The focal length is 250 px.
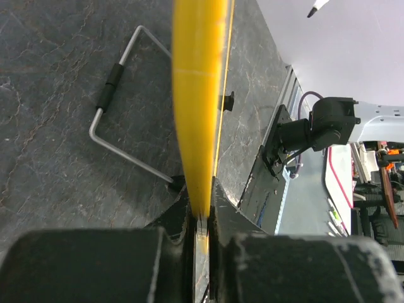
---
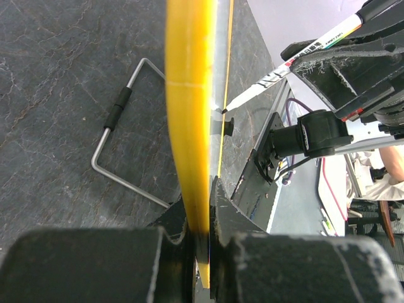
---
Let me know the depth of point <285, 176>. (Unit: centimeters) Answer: 58.6 cm
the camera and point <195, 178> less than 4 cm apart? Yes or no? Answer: no
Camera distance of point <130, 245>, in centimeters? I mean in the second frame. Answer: 3.2 cm
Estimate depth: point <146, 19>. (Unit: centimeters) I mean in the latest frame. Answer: 32.0 cm
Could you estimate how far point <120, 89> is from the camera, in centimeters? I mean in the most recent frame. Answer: 26.6 cm
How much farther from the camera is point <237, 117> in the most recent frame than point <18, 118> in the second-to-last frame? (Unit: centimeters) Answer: 28.5 cm
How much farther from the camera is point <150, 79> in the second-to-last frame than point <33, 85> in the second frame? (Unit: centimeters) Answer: 8.8 cm
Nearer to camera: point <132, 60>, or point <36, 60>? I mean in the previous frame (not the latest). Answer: point <36, 60>
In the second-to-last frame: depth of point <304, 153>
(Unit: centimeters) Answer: 67.9 cm
